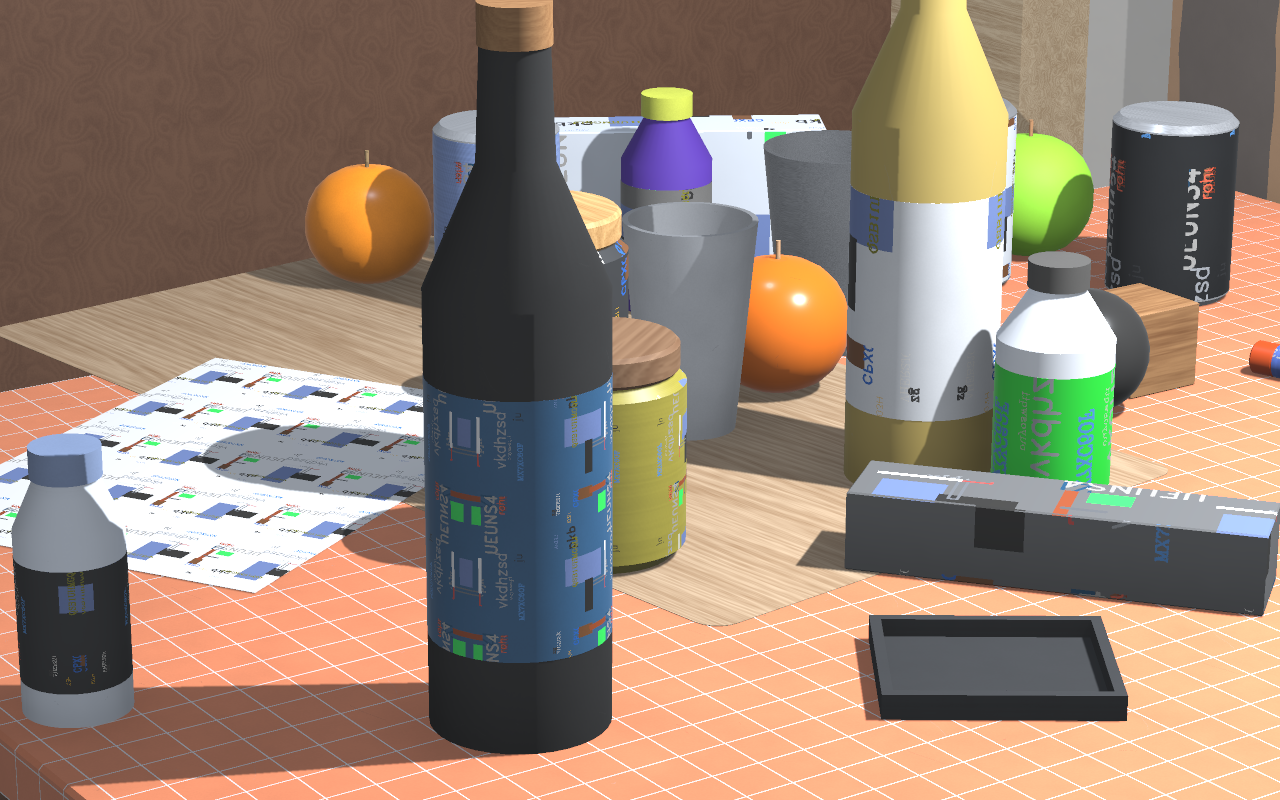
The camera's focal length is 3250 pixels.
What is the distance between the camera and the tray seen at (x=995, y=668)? 1.39 m
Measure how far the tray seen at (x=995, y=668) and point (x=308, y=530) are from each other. 0.36 m
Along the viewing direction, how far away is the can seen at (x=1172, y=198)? 1.90 m
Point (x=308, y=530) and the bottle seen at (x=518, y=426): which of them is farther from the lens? point (x=308, y=530)
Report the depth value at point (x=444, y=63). 2.27 m
